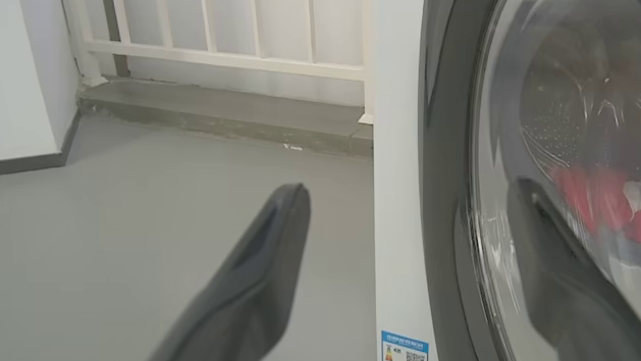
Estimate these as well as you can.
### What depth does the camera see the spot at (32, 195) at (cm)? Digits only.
144.0

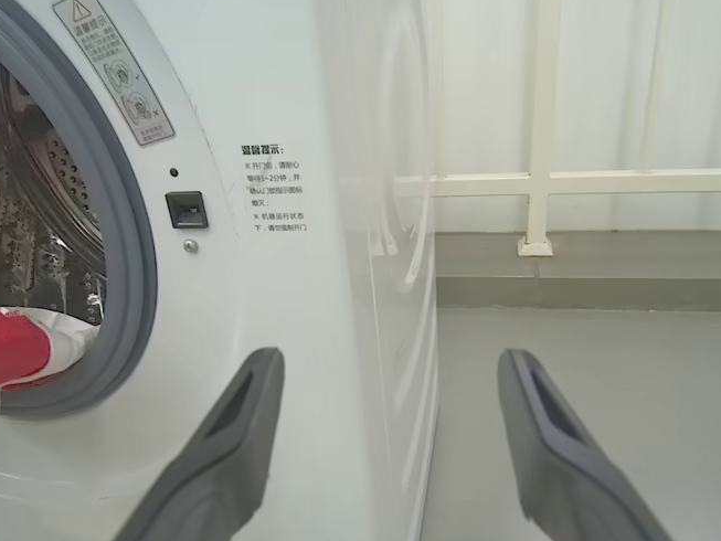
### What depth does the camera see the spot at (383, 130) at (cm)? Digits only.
38.7

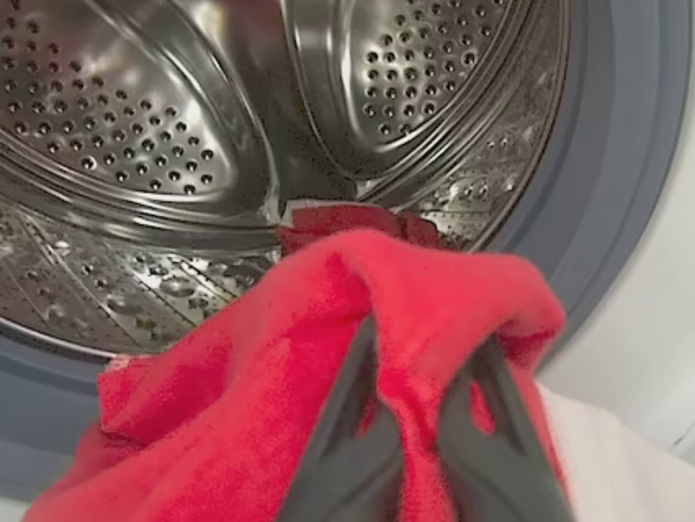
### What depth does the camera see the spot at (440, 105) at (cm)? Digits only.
64.8

